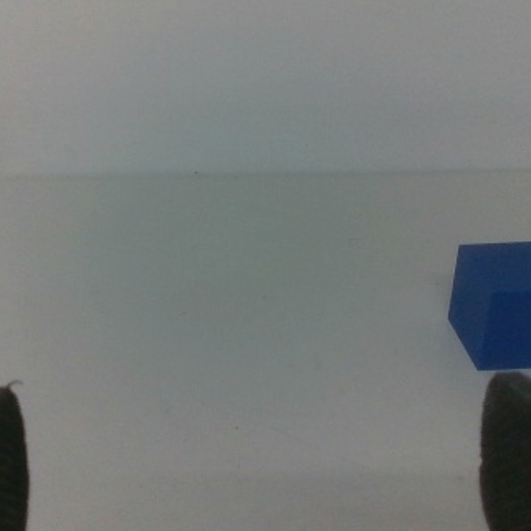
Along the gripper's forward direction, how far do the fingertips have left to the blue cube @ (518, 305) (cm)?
24.5

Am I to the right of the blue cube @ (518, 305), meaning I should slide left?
no

